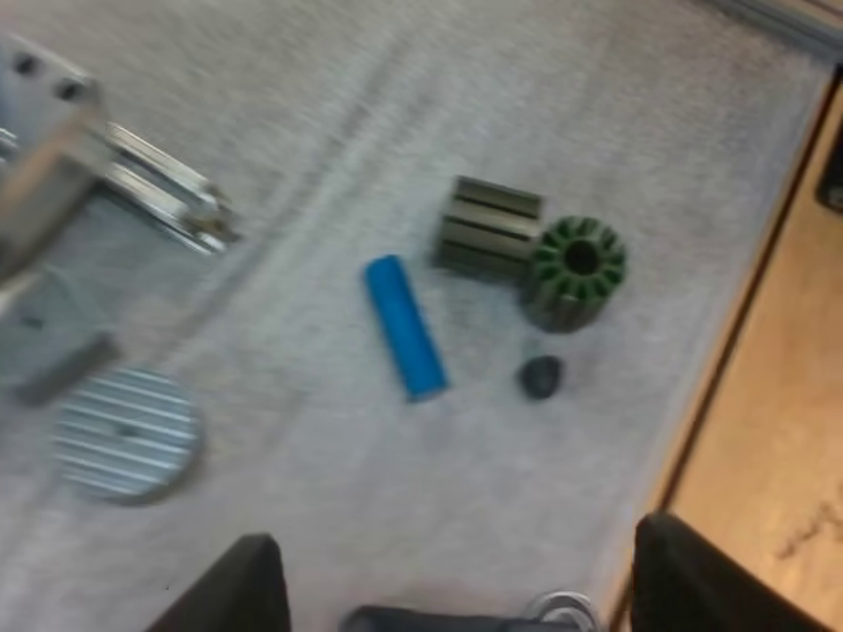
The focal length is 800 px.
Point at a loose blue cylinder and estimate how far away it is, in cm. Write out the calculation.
Pixel: (405, 328)
Endpoints: (377, 260), (430, 396)
Apparent size = √((430 − 377)² + (396 − 260)²) = 146 px
Physical size ≈ 6.4 cm
Distance = focal length × physical size ÷ apparent size = 800 × 6.4 ÷ 146 = 35.1 cm
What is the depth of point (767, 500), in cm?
34.9
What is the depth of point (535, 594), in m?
0.32
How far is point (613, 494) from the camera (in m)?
0.34
